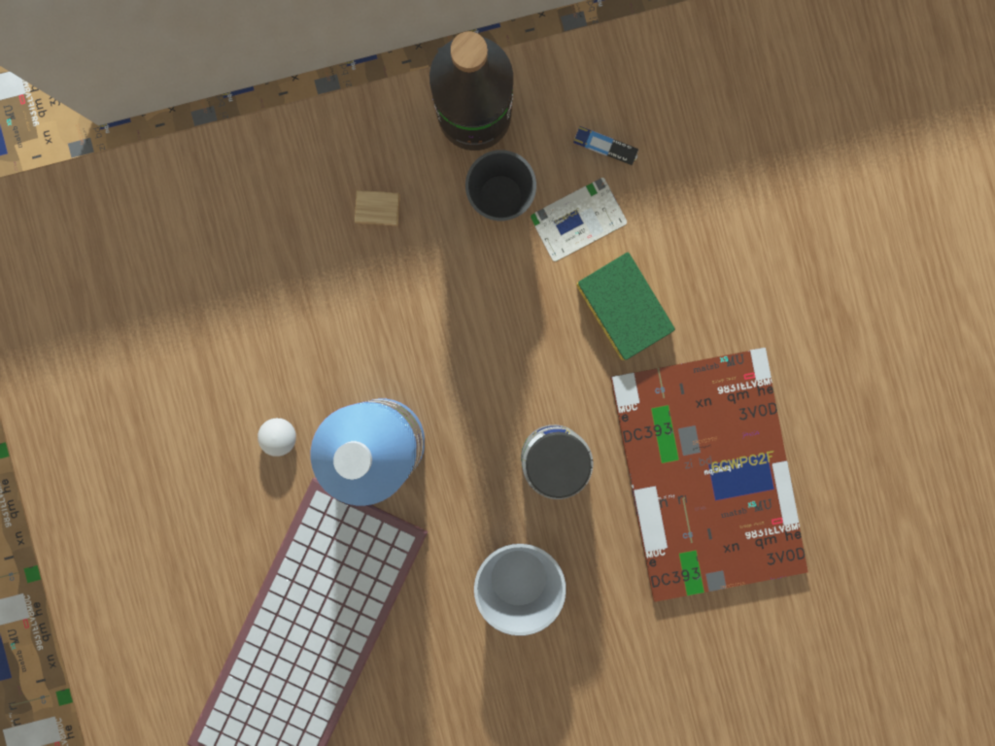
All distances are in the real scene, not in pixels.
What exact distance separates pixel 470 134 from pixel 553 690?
57.1 centimetres

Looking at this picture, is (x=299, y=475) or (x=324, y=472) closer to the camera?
(x=324, y=472)

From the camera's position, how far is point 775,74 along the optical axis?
4.901 feet

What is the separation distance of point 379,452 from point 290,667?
368 millimetres

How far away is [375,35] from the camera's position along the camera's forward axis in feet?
7.198

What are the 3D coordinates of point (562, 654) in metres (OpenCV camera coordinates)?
(0.066, 0.289, 1.496)

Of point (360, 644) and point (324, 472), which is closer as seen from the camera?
point (324, 472)

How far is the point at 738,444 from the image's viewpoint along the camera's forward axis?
4.862 ft

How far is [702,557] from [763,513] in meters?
0.077

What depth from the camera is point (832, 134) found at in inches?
58.82

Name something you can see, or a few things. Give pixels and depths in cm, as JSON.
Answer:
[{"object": "bottle", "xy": [366, 451], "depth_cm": 118.4}, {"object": "book", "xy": [709, 474], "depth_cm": 148.2}]

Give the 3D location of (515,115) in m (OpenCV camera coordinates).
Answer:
(0.018, -0.265, 1.494)

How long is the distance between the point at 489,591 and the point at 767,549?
286mm

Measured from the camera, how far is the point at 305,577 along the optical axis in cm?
147.9

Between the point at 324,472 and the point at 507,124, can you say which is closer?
the point at 324,472

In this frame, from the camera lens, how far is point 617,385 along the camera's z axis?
1.482 m

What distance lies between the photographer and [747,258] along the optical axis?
149.5 cm

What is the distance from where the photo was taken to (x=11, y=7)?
1644mm
